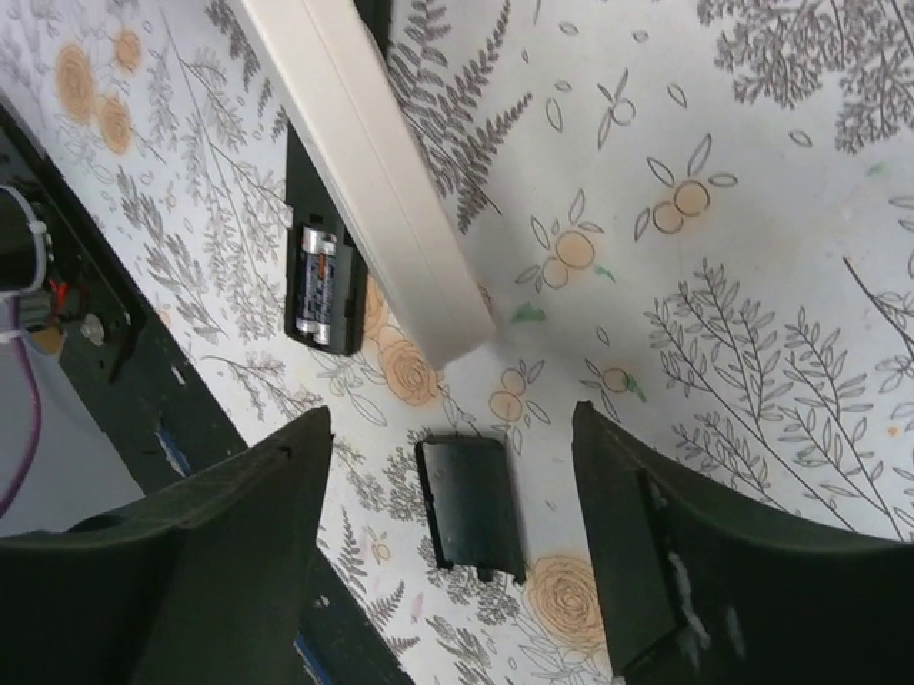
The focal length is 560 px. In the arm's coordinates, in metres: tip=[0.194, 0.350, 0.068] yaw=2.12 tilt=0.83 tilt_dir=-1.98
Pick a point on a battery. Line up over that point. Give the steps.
Battery: at (319, 246)
Spot straight below the gripper: (535, 375)
Error right in the picture ≈ -0.085 m
Error up in the picture ≈ 0.043 m
Picture right, in the arm's axes = (cos(yaw), sin(yaw)) = (cos(2.12), sin(2.12)) = (-0.522, 0.853)
Picture up, in the arm's axes = (-sin(yaw), cos(yaw)) = (-0.853, -0.522)
Move = error right × picture right + error up × picture up = -0.085 × (-0.522, 0.853) + 0.043 × (-0.853, -0.522) = (0.008, -0.095) m
Goal = tip + move = (0.194, 0.350) + (0.008, -0.095) = (0.202, 0.255) m
Distance to move = √(0.008² + (-0.095)²) = 0.095 m
Already lined up (within 0.02 m)? 0.095 ≥ 0.02, so no
